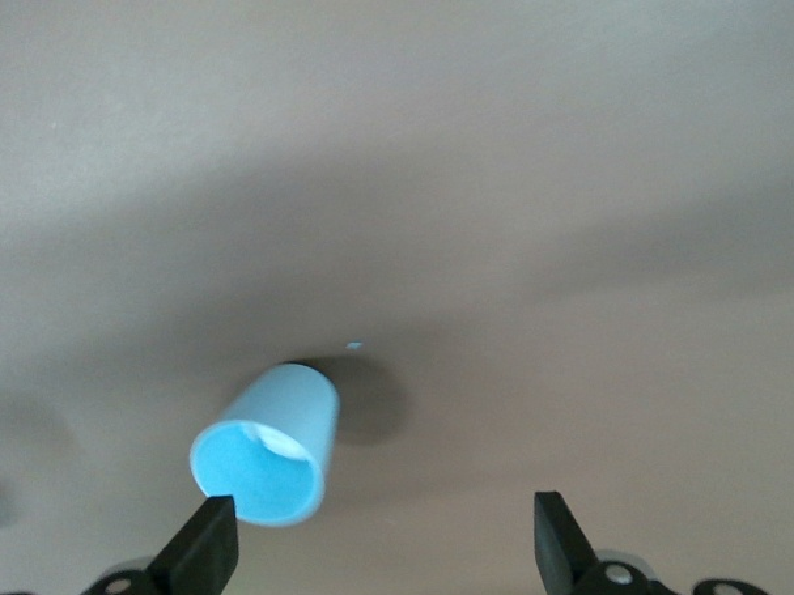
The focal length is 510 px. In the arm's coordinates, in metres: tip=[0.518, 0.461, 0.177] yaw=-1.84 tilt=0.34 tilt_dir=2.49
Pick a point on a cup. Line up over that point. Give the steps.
Cup: at (262, 459)
Going straight down, the gripper lands at: (437, 296)
Error right in the image ≈ -0.103 m
Error up in the image ≈ -0.090 m
Image right, in the arm's axes = (cos(yaw), sin(yaw)) = (cos(-1.84), sin(-1.84)) = (-0.266, -0.964)
Image up, in the arm's axes = (-sin(yaw), cos(yaw)) = (0.964, -0.266)
Move = error right × image right + error up × image up = -0.103 × (-0.266, -0.964) + (-0.090) × (0.964, -0.266) = (-0.059, 0.123) m
Target = tip + move = (0.518, 0.461) + (-0.059, 0.123) = (0.459, 0.584) m
Distance to move = √((-0.059)² + 0.123²) = 0.136 m
Already lined up (within 0.02 m)? 0.136 ≥ 0.02, so no
